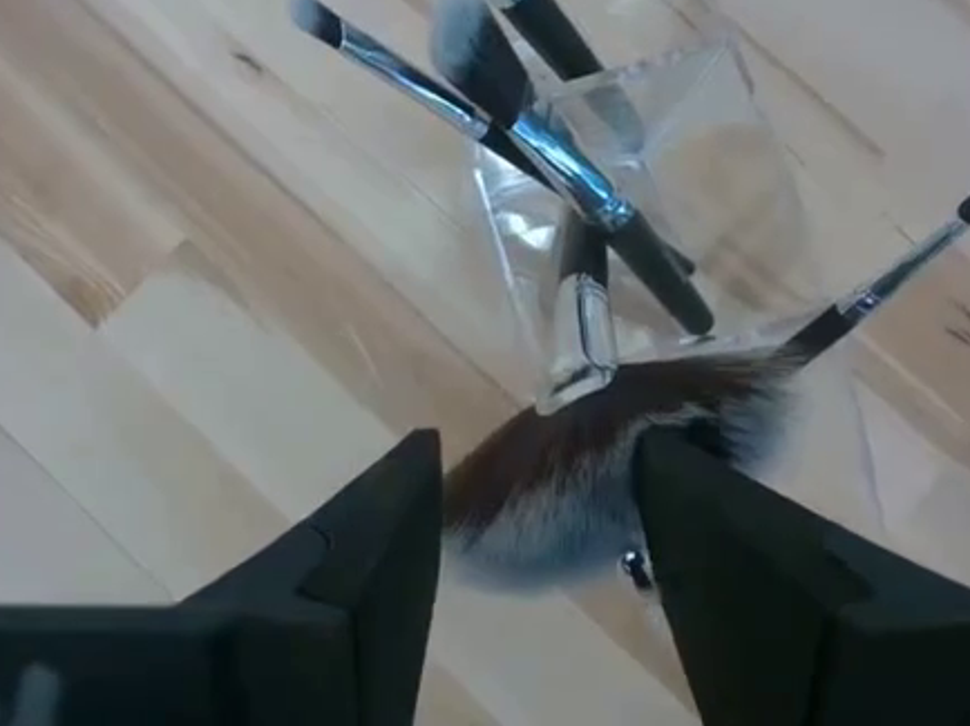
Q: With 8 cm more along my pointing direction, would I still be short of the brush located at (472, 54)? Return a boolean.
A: false
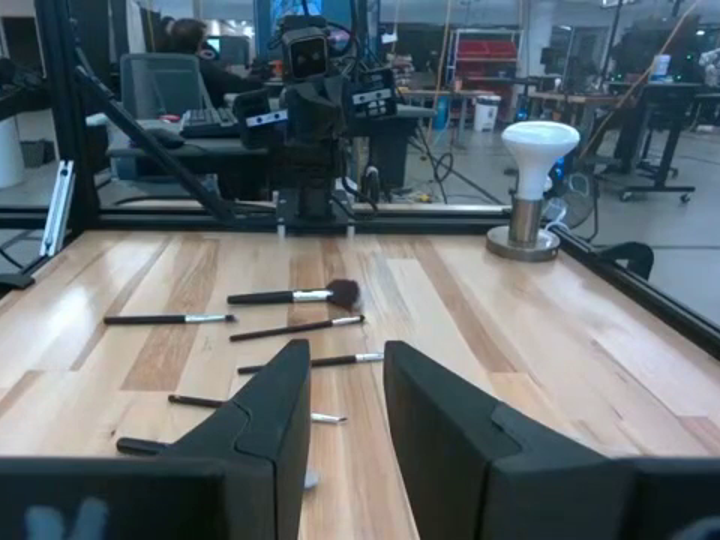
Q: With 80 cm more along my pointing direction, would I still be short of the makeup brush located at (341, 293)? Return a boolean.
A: false
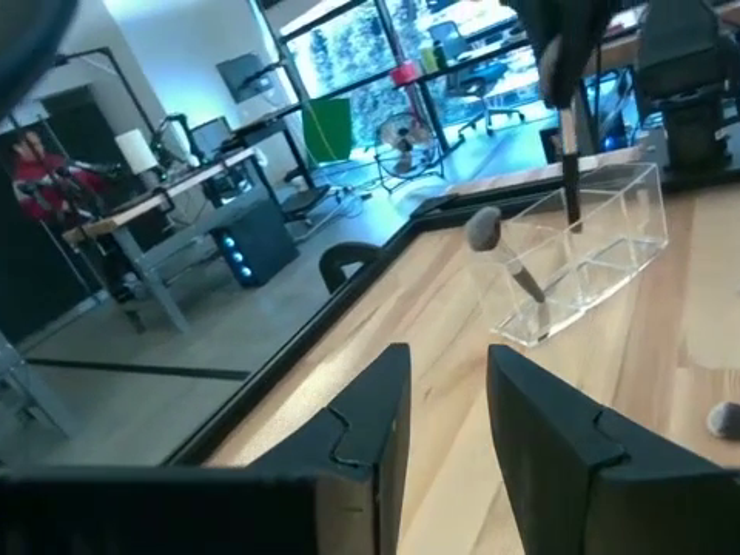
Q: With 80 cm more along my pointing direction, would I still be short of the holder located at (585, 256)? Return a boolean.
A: false
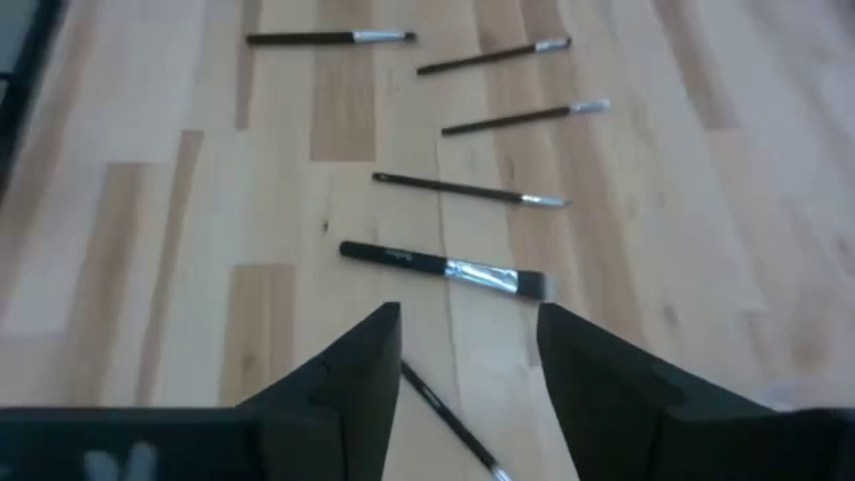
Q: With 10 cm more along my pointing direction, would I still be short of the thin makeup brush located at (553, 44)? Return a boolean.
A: true
